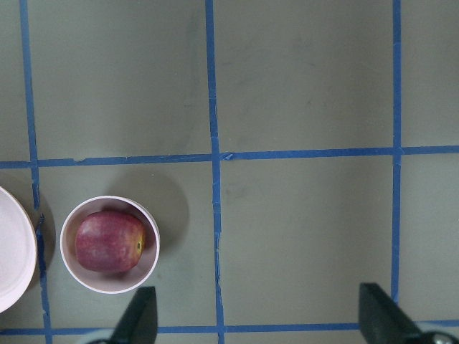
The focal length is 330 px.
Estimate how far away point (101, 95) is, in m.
0.435
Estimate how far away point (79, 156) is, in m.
0.443
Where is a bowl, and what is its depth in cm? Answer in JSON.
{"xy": [102, 282], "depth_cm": 41.3}
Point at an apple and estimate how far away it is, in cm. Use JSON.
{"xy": [110, 236], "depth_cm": 38.5}
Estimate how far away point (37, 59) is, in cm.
43.3
